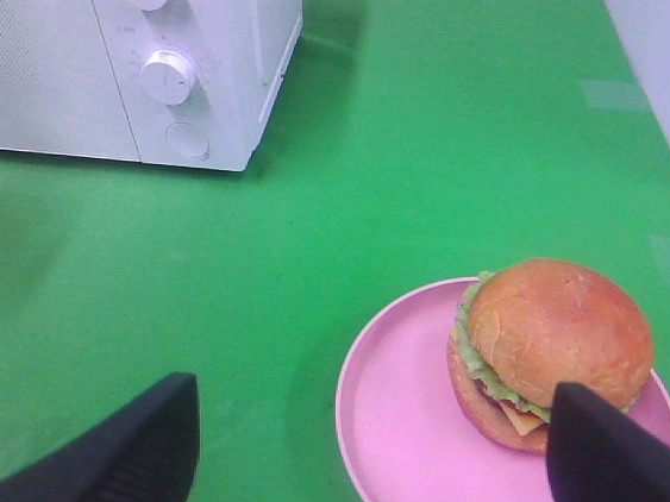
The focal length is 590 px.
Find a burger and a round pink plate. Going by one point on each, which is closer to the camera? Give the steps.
Burger: at (549, 349), depth: about 31.1 cm
Round pink plate: at (405, 459), depth: about 36.5 cm
Compare the depths: 31.1 < 36.5
Answer: burger
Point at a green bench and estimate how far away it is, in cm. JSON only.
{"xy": [476, 155], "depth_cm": 56.9}
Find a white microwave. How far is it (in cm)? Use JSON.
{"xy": [143, 85], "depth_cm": 44.0}
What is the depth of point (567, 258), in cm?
48.8
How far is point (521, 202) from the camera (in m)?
0.529
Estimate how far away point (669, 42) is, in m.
0.621
